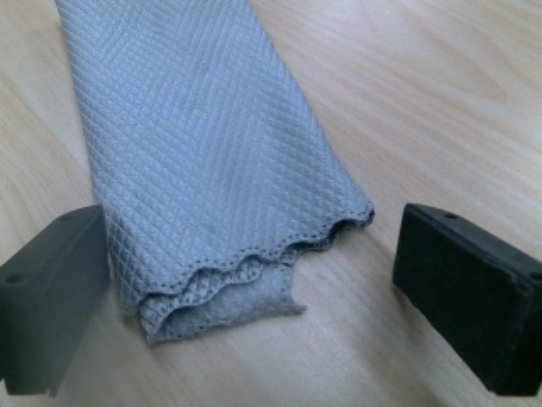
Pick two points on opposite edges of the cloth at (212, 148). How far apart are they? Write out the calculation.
Actual span ~ 7.2 cm
Endpoints: (91, 176), (317, 124)
Span in the image = sqrt((317 - 91)**2 + (176 - 124)**2) = 232 px
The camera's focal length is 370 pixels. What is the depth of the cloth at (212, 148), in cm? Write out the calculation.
Distance = focal length * actual span / span in the image = 370 * 7.2 / 232 = 11.5 cm
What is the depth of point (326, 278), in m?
0.102
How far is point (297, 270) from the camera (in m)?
0.103
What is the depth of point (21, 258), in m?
0.064
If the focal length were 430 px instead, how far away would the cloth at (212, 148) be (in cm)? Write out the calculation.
Distance = focal length * actual span / span in the image = 430 * 7.2 / 232 = 13.3 cm
